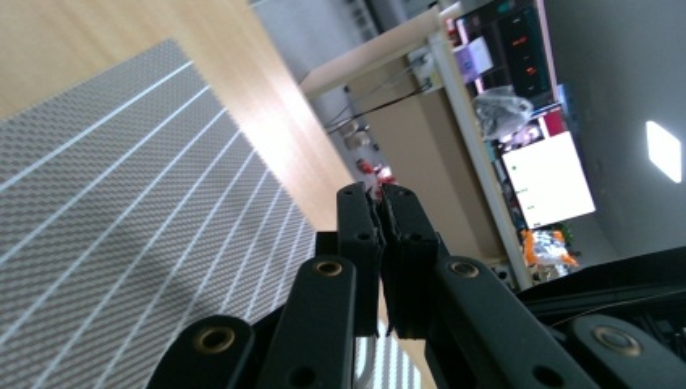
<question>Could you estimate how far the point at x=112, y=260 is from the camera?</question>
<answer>roughly 108 mm</answer>
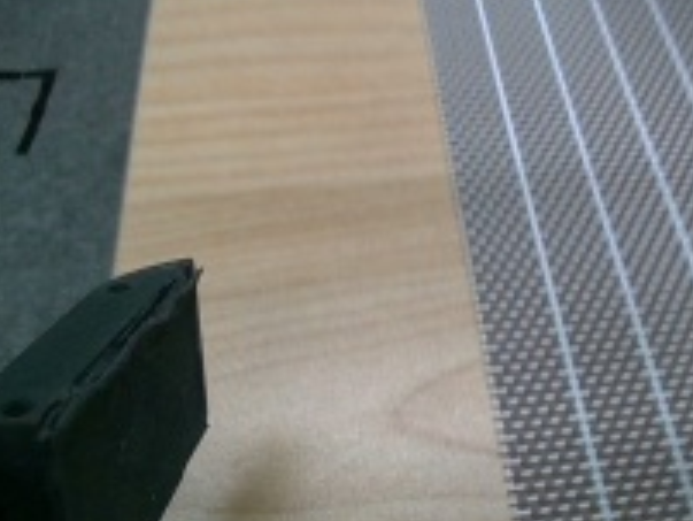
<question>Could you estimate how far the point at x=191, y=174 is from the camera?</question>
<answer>roughly 150 mm</answer>
